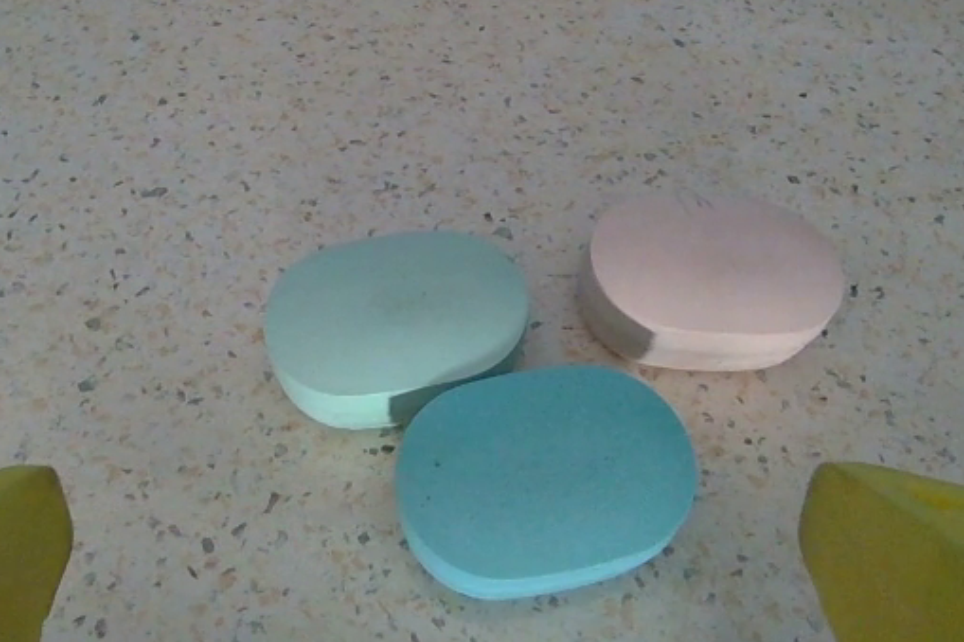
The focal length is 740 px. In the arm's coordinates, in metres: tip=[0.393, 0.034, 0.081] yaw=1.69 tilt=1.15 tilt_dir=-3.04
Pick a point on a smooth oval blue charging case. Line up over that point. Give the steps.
Smooth oval blue charging case: at (546, 478)
Where the gripper would land: (421, 625)
Error right in the picture ≈ 0.022 m
Error up in the picture ≈ 0.019 m
Picture right, in the arm's axes = (cos(yaw), sin(yaw)) = (cos(1.69), sin(1.69)) = (-0.119, 0.993)
Picture up, in the arm's axes = (-sin(yaw), cos(yaw)) = (-0.993, -0.119)
Move = error right * picture right + error up * picture up = 0.022 * (-0.119, 0.993) + 0.019 * (-0.993, -0.119) = (-0.021, 0.020) m
Target = tip + move = (0.393, 0.034) + (-0.021, 0.020) = (0.372, 0.054) m
Length of the move = sqrt((-0.021)^2 + 0.020^2) = 0.029 m
Lined up to begin with (within 0.02 m)? 0.029 >= 0.02, so no
